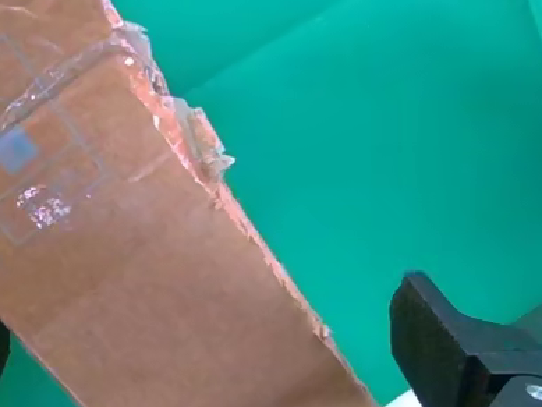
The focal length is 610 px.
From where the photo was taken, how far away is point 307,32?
0.370 meters

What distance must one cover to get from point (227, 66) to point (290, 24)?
0.044 meters

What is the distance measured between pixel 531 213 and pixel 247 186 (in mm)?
218

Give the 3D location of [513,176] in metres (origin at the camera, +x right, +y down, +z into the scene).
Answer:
(0.162, -0.017, 0.454)

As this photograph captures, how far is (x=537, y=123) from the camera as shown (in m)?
0.453

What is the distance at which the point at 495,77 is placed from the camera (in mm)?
430

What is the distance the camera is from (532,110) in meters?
0.449

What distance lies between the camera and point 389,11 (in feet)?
1.278

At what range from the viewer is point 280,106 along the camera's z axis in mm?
373

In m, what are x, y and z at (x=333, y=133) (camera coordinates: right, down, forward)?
(0.036, -0.042, 0.392)

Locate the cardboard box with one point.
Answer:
[98, 248]

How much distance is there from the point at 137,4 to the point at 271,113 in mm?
99

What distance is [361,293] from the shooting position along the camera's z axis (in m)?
0.425

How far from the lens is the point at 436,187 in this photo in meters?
0.431

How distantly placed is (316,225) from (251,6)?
0.139 metres
